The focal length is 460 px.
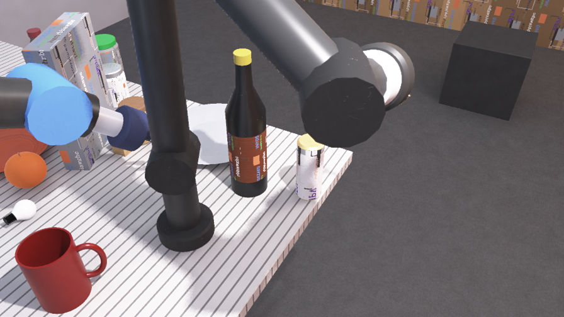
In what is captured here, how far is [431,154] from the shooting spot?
2.49m

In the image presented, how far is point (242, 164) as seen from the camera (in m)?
0.88

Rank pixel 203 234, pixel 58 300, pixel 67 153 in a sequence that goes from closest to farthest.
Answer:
pixel 58 300 → pixel 203 234 → pixel 67 153

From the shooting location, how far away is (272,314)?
1.72 meters

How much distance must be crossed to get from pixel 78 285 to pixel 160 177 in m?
0.21

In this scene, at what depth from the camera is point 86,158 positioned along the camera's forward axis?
0.98 meters

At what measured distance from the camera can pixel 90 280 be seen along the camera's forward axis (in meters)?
0.77

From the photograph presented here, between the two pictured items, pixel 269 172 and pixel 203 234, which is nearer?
pixel 203 234

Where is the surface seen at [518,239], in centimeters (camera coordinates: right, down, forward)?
(104.0, 35.6, 201.4)

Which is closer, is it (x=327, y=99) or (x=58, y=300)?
(x=327, y=99)

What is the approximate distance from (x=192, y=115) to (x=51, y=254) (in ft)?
1.65

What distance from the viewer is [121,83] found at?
116.6cm

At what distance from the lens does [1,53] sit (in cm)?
144.9

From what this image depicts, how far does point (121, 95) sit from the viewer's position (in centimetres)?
117.9

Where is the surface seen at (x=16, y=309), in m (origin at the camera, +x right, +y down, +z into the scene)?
(-0.422, 0.241, 0.728)

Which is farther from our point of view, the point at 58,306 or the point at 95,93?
the point at 95,93

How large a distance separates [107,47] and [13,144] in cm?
32.8

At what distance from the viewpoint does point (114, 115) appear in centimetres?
80.5

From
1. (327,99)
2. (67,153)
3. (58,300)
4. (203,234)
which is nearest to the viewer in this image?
(327,99)

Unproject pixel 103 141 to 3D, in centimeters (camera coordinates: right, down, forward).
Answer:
(-41.5, -3.9, 106.4)

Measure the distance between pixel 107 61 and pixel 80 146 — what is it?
1.090 feet

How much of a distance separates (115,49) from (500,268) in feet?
5.50

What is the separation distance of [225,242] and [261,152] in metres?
0.18
